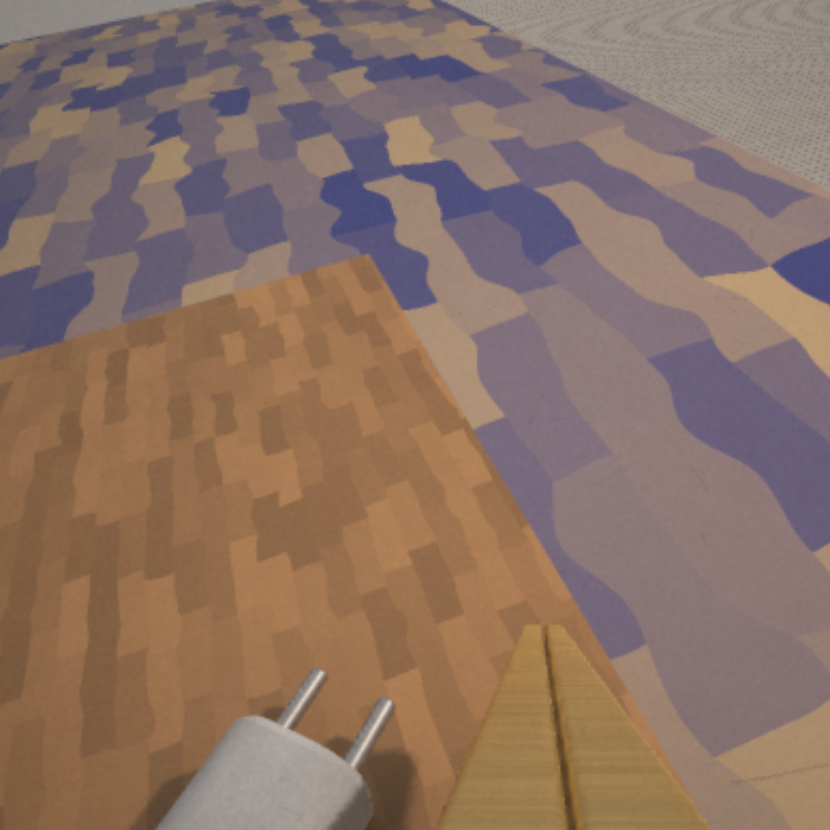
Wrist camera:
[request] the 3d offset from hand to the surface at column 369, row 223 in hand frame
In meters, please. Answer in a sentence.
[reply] The gripper-frame move from the fingertips to the surface at column 369, row 223 is 0.077m to the left, 0.083m up and 0.276m forward.
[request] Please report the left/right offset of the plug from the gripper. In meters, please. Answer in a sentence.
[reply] The side offset from the fingertips to the plug works out to 0.054m to the left.
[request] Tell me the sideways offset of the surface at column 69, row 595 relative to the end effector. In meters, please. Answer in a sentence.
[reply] The left-right offset of the surface at column 69, row 595 with respect to the end effector is 0.136m to the left.
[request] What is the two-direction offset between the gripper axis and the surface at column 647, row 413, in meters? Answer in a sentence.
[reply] To center the surface at column 647, row 413 on the tool axis, the gripper moves 0.043m to the right and 0.018m up.
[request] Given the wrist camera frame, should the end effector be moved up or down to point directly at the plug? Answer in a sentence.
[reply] For the fingers to point right at the plug, the wrist-cam view says move down.
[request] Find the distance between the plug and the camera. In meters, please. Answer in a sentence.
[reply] Seen from the camera, the plug lies at a depth of 0.136m.
